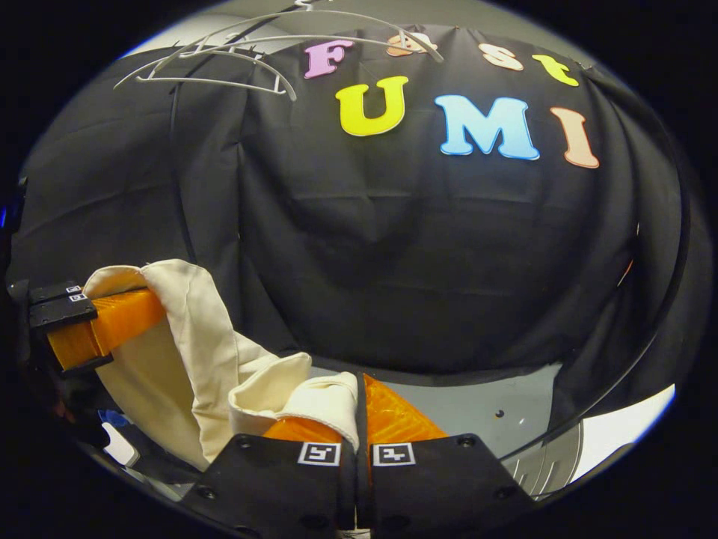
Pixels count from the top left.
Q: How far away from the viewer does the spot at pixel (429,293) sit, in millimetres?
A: Roughly 819 millimetres from the viewpoint.
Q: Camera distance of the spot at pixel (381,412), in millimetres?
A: Roughly 95 millimetres.
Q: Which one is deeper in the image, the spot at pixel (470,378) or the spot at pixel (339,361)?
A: That would be the spot at pixel (339,361).
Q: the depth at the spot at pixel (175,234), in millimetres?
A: About 817 millimetres.
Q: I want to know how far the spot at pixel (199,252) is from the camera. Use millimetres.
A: Roughly 862 millimetres.
